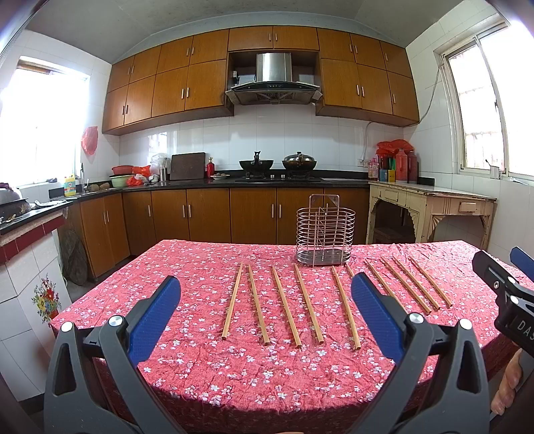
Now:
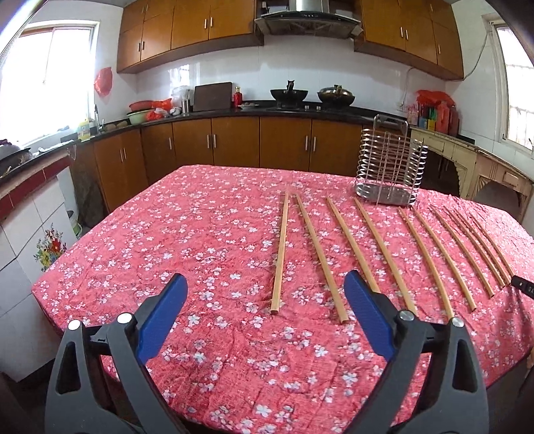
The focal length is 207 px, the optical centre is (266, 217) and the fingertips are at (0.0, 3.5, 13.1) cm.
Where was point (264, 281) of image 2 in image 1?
[219, 322]
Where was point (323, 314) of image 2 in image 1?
[254, 340]
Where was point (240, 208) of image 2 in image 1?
[206, 277]
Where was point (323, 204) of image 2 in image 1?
[268, 271]
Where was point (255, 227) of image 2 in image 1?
[216, 290]
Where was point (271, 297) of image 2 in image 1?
[222, 330]
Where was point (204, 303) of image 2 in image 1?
[182, 334]
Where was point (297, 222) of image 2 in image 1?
[245, 285]
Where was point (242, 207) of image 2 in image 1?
[208, 276]
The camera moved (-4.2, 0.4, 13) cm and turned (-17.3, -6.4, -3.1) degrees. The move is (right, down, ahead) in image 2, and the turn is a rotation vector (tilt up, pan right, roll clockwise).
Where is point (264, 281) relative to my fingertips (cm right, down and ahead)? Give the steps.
In image 1: (219, 322)
Lens distortion: too large to triangulate
Depth by eye ≈ 19.2 cm
Right of the camera ≈ -0.2 cm
Down from the camera ≈ 6.2 cm
Offset = (right, down, depth) - fingertips = (-0.2, 6.2, 19.2) - (0.0, 3.5, 13.1) = (-0.2, 2.7, 6.1) cm
If I closed now, would that point be between the fingertips? no
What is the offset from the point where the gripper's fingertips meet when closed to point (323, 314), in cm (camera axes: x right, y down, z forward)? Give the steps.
In image 1: (254, 340)
Lens distortion: too large to triangulate
Depth by eye ≈ 15.8 cm
Right of the camera ≈ 4.9 cm
Down from the camera ≈ 8.3 cm
Offset = (right, down, depth) - fingertips = (4.9, 8.3, 15.8) - (0.0, 3.5, 13.1) = (4.9, 4.8, 2.7) cm
If I closed now, would that point be between the fingertips? no
